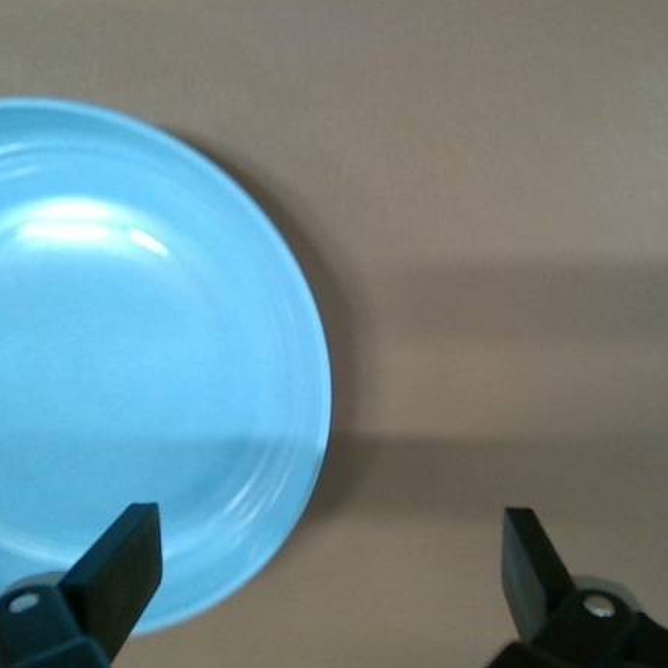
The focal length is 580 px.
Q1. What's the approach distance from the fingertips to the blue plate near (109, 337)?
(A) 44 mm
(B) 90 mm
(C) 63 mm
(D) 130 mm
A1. C

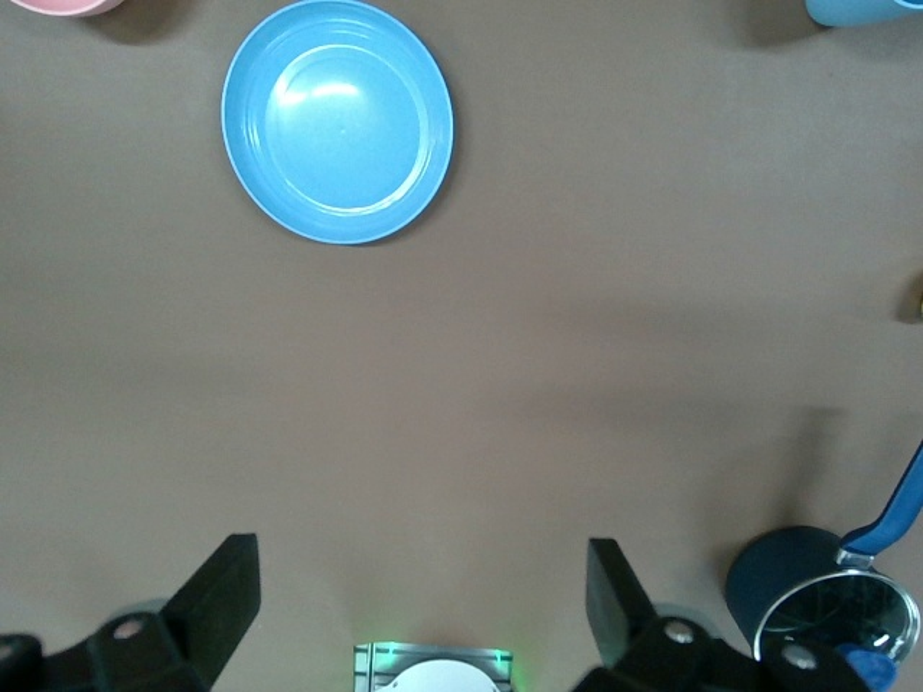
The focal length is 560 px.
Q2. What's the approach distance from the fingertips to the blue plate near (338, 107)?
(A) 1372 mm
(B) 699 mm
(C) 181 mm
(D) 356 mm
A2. D

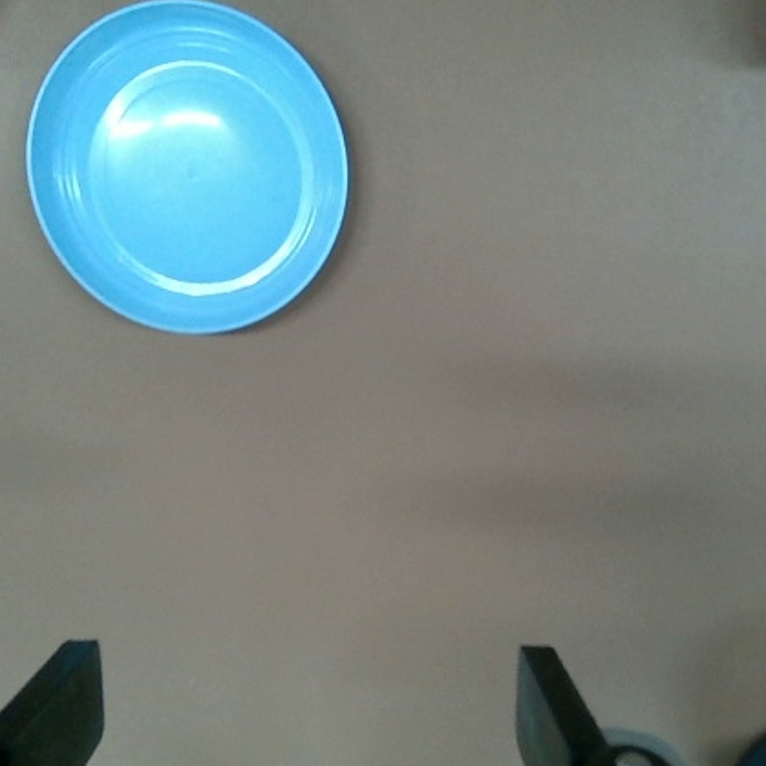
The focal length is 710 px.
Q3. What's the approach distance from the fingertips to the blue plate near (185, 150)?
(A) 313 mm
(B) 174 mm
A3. A

